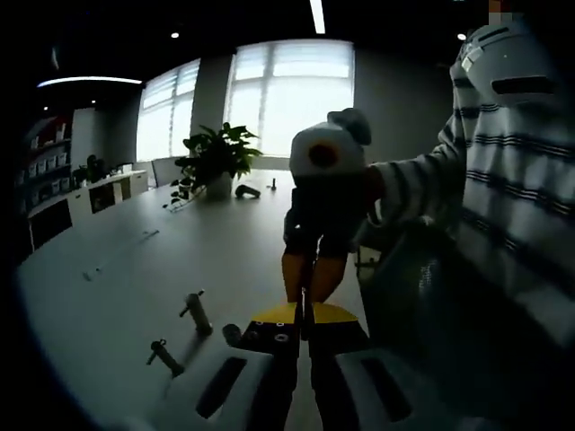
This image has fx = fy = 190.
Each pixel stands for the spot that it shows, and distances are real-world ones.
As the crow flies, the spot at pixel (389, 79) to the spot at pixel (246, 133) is 227.7cm.
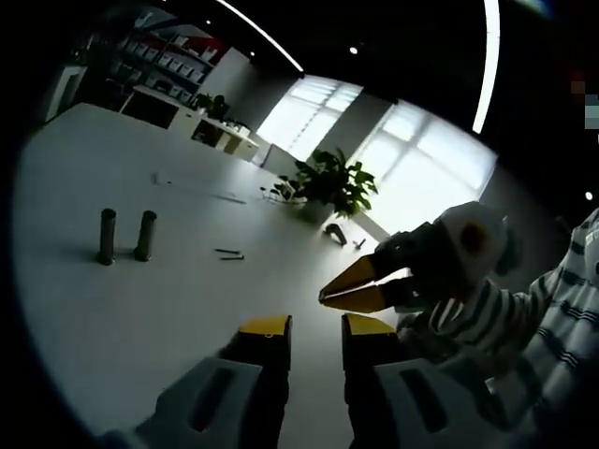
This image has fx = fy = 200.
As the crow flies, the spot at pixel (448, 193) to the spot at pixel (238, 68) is 557.2cm.
